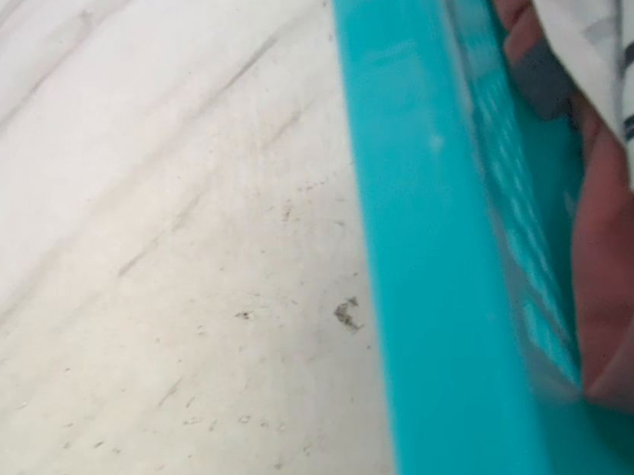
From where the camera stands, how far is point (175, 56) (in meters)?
0.241

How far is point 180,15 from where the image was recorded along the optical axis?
9.83 inches

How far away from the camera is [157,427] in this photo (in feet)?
0.571

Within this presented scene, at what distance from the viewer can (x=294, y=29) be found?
0.222 m

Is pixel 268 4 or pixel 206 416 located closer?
pixel 206 416

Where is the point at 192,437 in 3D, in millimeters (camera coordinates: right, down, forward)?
(-43, 64, 169)

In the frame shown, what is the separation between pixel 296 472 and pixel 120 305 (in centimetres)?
9.5

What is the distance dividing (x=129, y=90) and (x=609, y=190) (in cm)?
20.0

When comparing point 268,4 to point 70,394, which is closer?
point 70,394

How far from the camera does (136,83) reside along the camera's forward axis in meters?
0.243

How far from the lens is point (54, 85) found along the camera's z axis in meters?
0.263

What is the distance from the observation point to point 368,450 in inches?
5.89

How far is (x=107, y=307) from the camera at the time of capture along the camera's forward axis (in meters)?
0.201

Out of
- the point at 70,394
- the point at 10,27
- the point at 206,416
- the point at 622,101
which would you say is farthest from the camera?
the point at 10,27

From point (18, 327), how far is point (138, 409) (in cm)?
7.5

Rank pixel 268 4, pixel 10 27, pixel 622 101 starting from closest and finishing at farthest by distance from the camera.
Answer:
pixel 622 101, pixel 268 4, pixel 10 27

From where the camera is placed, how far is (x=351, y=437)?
153 mm

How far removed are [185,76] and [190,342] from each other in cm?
11.4

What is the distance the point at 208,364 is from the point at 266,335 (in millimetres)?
24

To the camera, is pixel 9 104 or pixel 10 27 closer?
pixel 9 104

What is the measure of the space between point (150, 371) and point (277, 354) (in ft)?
0.165

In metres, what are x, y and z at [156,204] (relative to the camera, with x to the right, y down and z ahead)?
(-0.067, -0.012, 0.212)

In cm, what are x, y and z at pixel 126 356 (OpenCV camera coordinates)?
(-7.3, 4.3, 18.9)
